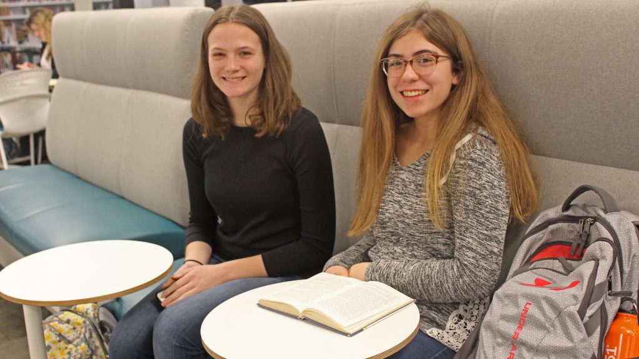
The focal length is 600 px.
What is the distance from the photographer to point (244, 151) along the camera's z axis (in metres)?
1.93

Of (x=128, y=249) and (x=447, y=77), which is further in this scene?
(x=128, y=249)

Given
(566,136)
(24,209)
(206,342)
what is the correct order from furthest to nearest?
(24,209)
(566,136)
(206,342)

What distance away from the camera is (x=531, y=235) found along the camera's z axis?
1.46m

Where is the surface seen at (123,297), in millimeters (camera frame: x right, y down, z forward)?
(-737, 445, 2258)

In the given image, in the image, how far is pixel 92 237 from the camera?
2.57 meters

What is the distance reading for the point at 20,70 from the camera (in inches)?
185

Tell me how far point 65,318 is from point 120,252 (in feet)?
1.21

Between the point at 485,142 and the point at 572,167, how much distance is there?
0.86ft

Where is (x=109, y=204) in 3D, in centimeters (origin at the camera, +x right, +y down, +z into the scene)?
(-107, 13, 306)

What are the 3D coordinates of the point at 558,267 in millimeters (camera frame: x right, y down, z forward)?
(527, 195, 1321)

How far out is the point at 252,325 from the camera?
1.36 m

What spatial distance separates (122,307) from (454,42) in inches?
59.4

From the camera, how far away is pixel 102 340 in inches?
85.0

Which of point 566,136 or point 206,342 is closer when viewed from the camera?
point 206,342

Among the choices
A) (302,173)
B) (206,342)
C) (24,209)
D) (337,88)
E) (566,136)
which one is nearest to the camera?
(206,342)

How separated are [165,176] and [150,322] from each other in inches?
45.4

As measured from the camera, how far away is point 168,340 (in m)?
1.62

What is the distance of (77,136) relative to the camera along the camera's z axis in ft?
11.8

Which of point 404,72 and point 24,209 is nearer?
point 404,72

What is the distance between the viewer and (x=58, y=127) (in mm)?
3840

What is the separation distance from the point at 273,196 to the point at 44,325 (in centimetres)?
98

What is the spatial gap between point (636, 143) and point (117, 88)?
2.74m
